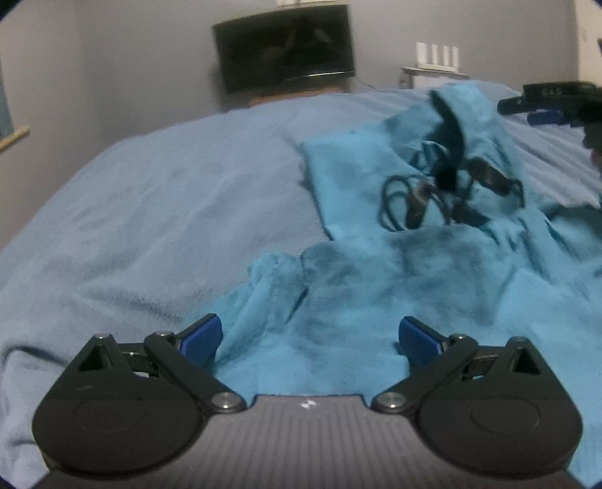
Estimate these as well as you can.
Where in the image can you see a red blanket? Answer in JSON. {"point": null}
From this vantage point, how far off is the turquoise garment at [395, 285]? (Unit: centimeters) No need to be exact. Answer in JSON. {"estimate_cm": 20}
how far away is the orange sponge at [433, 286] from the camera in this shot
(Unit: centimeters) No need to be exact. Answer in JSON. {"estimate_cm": null}
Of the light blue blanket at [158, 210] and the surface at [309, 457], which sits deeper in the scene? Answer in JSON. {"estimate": "light blue blanket at [158, 210]"}
